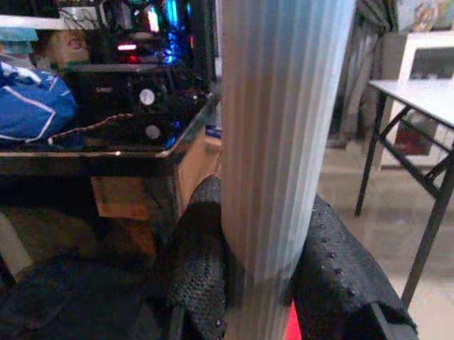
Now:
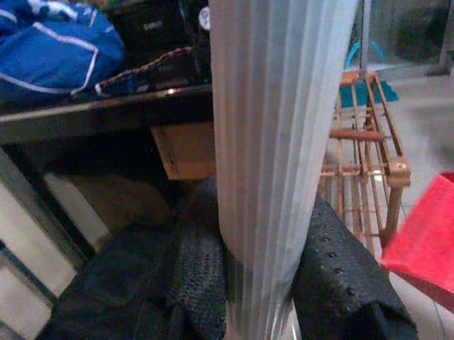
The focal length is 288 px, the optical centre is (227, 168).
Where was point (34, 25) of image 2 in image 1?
[4, 88]
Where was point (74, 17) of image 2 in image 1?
[38, 82]
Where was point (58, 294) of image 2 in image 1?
out of view
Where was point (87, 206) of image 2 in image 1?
[14, 237]
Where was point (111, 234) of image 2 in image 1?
[34, 266]
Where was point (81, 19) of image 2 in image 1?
[43, 84]
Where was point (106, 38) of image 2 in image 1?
[62, 100]
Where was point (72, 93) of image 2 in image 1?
[26, 141]
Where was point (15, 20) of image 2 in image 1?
out of view
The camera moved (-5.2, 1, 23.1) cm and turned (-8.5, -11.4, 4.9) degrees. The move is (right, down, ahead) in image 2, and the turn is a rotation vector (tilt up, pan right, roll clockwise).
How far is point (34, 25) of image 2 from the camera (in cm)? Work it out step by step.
In image 1: (4, 88)
Lens distortion: small
With the camera's turn undone = (4, 88) rotated by (8.5, 11.4, -4.9) degrees = (70, 69)
Disparity in y = 69 − 25 = 44 px
Pixels from centre = 69 − 168 = -99 px
Depth = (focal length × move down − pixels from centre × move ahead) / disparity = (288 × 1 − (-99) × 23.1) / 44 = (288 − (-2286.9)) / 44 = 2574.9 / 44 = 58.5 cm
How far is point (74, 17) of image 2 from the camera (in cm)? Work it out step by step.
In image 1: (38, 82)
Lens distortion: small
With the camera's turn undone = (38, 82) rotated by (8.5, 11.4, -4.9) degrees = (97, 59)
Disparity in y = 59 − 17 = 42 px
Pixels from centre = 59 − 168 = -109 px
Depth = (focal length × move down − pixels from centre × move ahead) / disparity = (288 × 1 − (-109) × 23.1) / 42 = (288 − (-2517.9)) / 42 = 2805.9 / 42 = 66.8 cm
